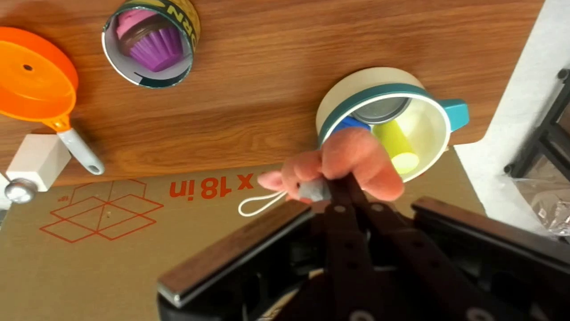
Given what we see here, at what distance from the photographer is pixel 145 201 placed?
0.42 metres

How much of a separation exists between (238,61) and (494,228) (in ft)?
0.85

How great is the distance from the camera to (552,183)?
130.0 cm

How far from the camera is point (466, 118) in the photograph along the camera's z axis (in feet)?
1.00

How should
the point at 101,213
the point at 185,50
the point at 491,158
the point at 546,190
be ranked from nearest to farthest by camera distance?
1. the point at 185,50
2. the point at 101,213
3. the point at 546,190
4. the point at 491,158

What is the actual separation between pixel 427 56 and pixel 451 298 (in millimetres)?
300

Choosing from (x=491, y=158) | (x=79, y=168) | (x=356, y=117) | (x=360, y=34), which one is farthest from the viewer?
(x=491, y=158)

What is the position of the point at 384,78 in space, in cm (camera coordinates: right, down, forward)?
(9.4, -7.7, 30.7)

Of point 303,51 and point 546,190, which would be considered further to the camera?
point 546,190

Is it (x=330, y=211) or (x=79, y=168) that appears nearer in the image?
(x=330, y=211)

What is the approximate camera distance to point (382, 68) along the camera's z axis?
320 millimetres

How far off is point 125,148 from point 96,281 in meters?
0.15

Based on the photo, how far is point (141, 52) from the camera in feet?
0.82

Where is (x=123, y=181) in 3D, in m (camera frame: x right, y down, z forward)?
(-0.220, 0.028, 0.448)

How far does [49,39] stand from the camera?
28.7 centimetres

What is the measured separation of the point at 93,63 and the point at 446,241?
0.32 m

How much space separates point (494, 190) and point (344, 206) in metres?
1.89

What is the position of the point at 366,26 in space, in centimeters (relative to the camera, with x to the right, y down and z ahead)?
(7.5, -12.1, 29.7)

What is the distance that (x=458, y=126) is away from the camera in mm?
312

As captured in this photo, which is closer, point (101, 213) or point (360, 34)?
point (360, 34)

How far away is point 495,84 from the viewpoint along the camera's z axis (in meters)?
0.35

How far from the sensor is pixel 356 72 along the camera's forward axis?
1.076ft

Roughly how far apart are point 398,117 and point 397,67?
61 mm
